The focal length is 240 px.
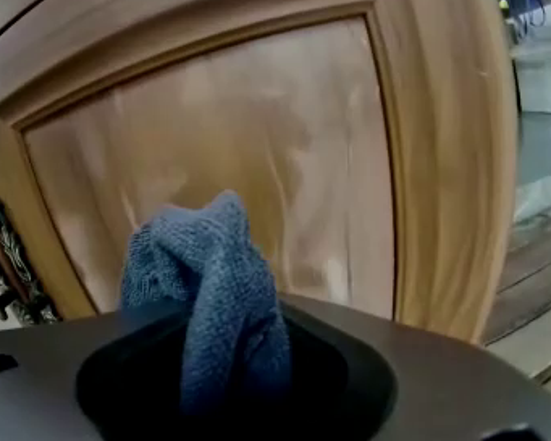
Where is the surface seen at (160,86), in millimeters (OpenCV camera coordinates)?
(-43, -50, 76)

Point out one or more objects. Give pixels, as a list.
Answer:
- cloth (206, 283)

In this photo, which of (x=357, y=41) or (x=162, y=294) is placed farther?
(x=162, y=294)

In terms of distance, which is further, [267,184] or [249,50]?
[267,184]

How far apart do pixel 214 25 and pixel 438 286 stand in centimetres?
14.9

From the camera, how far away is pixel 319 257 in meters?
0.11

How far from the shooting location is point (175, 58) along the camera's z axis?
0.07 m

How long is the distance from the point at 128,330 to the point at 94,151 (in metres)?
0.07

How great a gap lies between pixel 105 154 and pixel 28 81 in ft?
0.18

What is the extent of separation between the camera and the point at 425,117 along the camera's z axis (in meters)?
0.08

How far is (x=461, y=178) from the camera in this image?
3.47 inches

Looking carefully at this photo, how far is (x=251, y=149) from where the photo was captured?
88 mm

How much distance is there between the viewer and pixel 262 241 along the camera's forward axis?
105 millimetres

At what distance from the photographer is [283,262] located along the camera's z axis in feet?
0.36

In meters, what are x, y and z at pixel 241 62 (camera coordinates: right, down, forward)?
(-0.011, -0.056, 0.074)

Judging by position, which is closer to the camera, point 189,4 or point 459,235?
point 189,4

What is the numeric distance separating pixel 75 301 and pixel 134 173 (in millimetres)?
96

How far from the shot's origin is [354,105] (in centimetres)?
8.2
